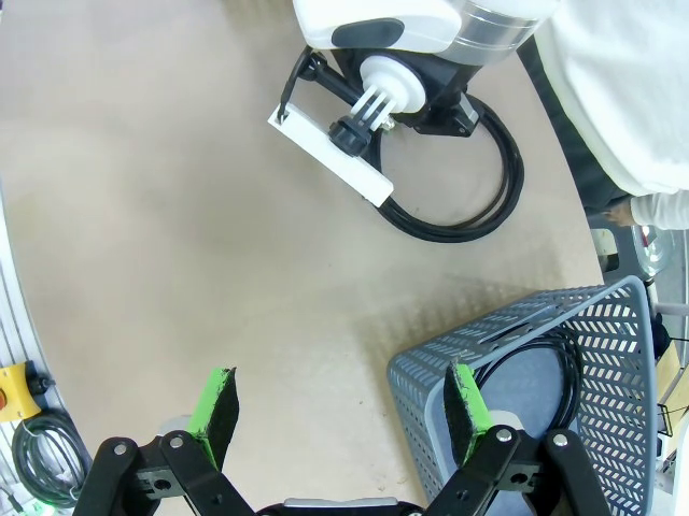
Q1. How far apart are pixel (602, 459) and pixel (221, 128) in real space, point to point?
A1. ~21.4 inches.

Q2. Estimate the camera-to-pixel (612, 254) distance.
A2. ~45.4 inches.

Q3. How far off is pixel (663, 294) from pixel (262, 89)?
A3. ~80.6 inches.

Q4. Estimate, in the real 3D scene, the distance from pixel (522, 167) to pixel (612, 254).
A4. ~43.1 inches.

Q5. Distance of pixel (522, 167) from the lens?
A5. ~14.5 inches.

